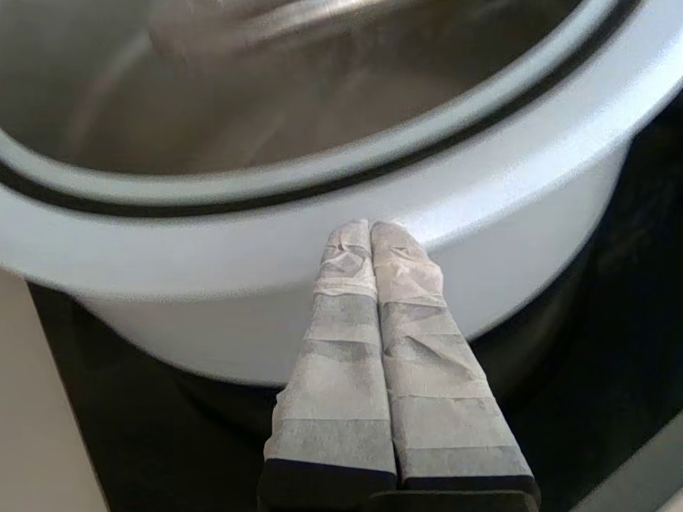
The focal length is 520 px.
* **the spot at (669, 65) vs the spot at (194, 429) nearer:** the spot at (669, 65)
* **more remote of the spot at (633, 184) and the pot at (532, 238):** the spot at (633, 184)
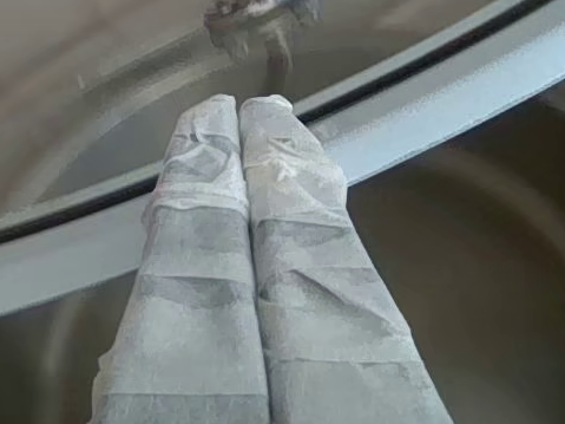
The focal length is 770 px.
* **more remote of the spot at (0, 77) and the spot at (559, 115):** the spot at (0, 77)
